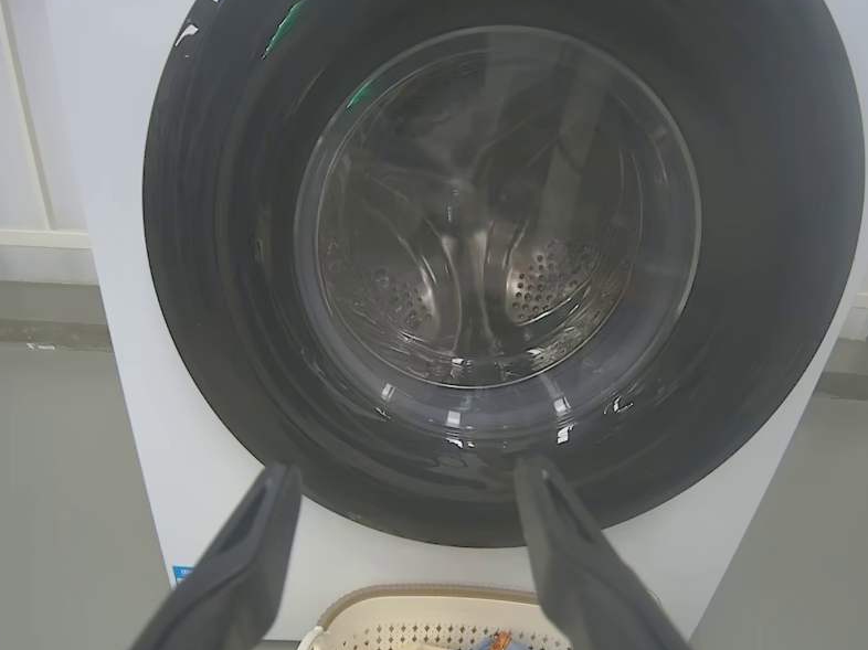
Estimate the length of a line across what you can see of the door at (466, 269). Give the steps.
Physical span ≈ 45.9 cm
Edges: (150, 269), (849, 269)
Span in pixels = 849 − 150 = 699 px
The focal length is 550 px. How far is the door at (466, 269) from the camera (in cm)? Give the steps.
Depth = focal length × physical span / span in pixels = 550 × 45.9 / 699 = 36.1 cm
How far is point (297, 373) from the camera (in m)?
0.425
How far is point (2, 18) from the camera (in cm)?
89.9
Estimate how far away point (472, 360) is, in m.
0.473
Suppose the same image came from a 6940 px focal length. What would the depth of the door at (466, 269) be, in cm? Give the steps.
Depth = focal length × physical span / span in pixels = 6940 × 45.9 / 699 = 455.7 cm
